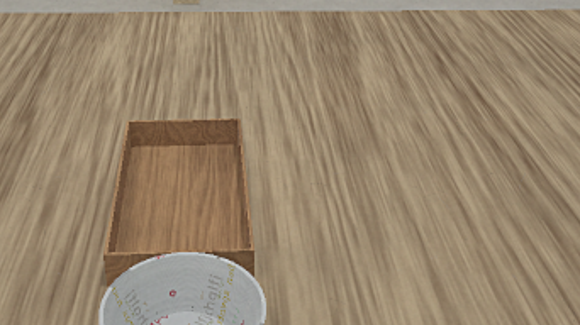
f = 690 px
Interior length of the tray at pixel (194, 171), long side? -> 11.3 centimetres
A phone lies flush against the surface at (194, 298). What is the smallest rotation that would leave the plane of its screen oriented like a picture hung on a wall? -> 25°
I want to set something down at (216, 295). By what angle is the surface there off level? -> 65°
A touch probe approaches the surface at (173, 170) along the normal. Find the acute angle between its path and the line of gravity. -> 0°
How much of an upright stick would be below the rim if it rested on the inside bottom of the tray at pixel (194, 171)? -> 1.7 centimetres
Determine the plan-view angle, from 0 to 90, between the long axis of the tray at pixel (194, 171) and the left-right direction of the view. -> 83°
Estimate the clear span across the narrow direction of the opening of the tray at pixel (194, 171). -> 6.2 centimetres
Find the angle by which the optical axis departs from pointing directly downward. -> 57°
